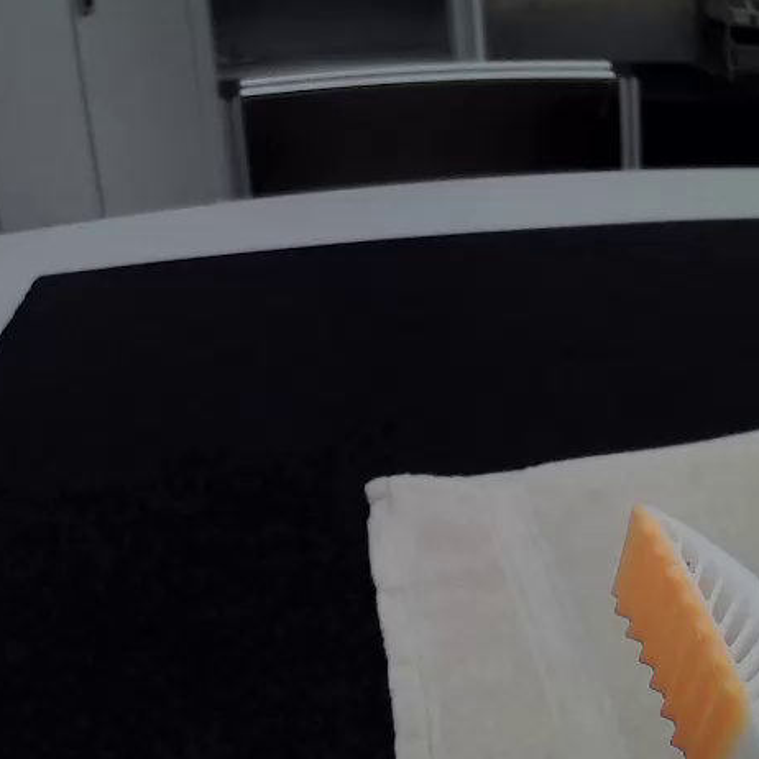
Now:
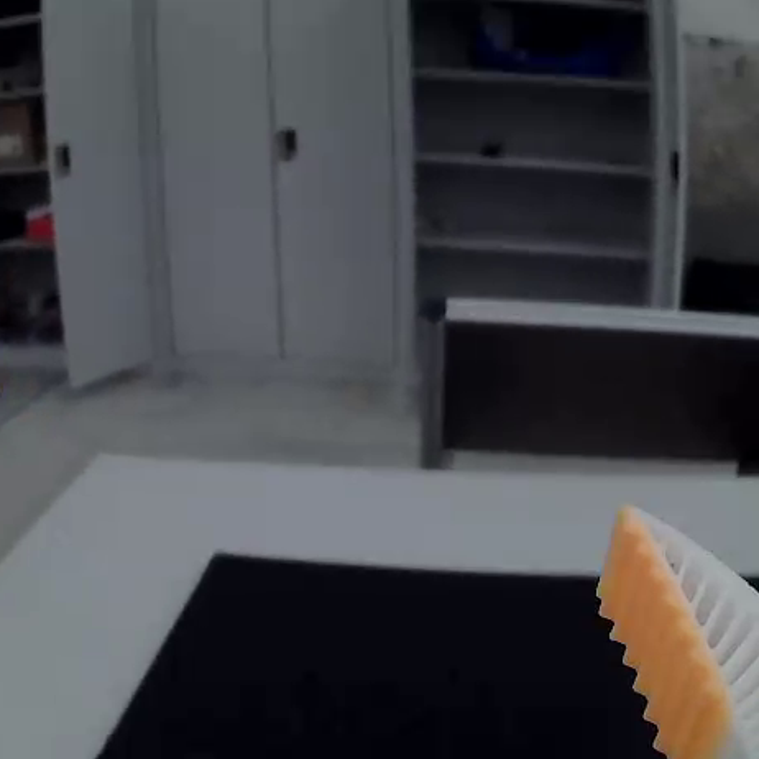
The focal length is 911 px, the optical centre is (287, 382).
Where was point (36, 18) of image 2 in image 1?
out of view
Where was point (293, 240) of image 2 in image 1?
[100, 93]
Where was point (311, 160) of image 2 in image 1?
[109, 12]
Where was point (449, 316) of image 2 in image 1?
[243, 93]
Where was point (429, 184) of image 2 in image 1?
[228, 23]
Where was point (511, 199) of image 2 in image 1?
[308, 24]
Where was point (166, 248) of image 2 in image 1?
out of view
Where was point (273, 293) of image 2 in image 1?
[87, 146]
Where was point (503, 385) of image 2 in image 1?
[307, 148]
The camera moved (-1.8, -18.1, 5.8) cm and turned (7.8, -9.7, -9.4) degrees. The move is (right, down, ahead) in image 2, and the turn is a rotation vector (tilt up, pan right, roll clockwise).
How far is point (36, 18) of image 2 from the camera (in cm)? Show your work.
In image 1: out of view, so can't triangulate
Estimated depth ≈ 340.2 cm
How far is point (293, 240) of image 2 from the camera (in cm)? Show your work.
In image 1: (100, 93)
Lens distortion: too large to triangulate
Estimated depth ≈ 346.5 cm
